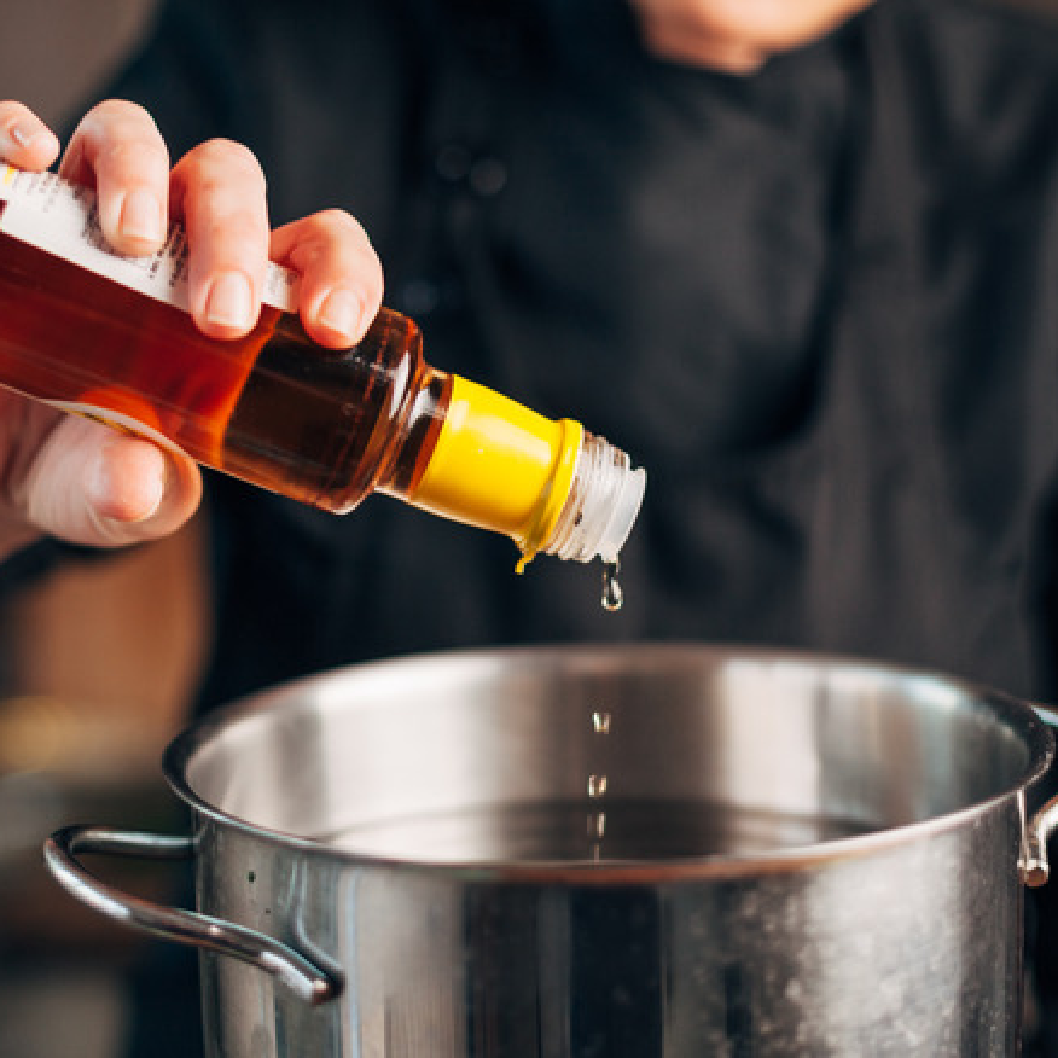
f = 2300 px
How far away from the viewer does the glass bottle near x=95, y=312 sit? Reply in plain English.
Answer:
Roughly 57.0cm.
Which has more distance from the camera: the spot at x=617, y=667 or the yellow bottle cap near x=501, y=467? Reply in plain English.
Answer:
The spot at x=617, y=667 is deeper.
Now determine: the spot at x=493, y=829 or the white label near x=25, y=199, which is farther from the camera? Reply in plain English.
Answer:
I think the spot at x=493, y=829.
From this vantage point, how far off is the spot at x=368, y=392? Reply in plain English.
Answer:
Looks like 58.1cm.
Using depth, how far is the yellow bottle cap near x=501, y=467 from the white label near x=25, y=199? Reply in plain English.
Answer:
It's about 12.9cm.
